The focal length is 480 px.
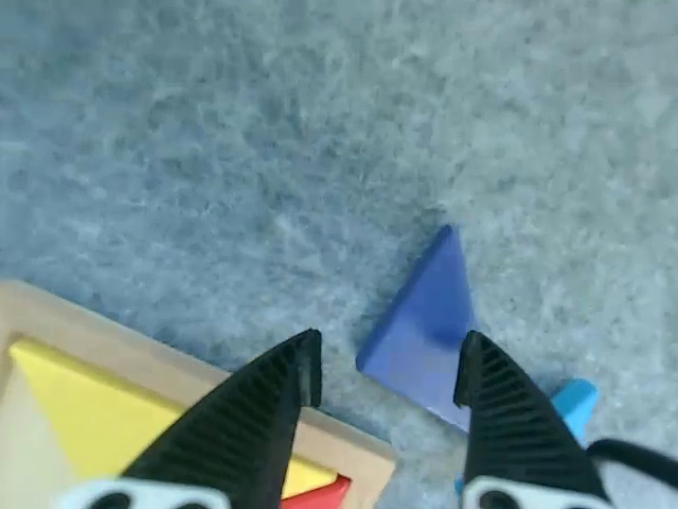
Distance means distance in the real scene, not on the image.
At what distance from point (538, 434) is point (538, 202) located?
0.218ft

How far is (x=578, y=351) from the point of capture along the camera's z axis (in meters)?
0.138

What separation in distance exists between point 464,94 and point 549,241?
46 millimetres

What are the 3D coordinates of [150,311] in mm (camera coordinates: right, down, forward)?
(-57, 16, 137)

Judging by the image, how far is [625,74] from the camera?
0.411ft

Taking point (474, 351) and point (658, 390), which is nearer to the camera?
point (474, 351)

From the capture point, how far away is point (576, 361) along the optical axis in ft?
0.456

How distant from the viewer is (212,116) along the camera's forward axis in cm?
12.8

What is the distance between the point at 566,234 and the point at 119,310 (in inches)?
5.03

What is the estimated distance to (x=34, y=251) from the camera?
0.134m

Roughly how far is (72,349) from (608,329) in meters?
0.149

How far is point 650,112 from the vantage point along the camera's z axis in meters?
0.127

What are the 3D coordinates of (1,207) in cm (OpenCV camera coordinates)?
(-9.7, -1.3, 13.2)

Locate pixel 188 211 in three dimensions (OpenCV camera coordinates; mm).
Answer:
(-45, -12, 132)

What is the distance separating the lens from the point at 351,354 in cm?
13.9

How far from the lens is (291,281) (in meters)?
0.135

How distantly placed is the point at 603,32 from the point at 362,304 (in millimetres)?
95

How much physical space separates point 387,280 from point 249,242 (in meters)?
0.040

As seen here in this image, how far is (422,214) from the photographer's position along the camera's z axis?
13.2 cm

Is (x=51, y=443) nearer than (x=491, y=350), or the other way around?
(x=491, y=350)
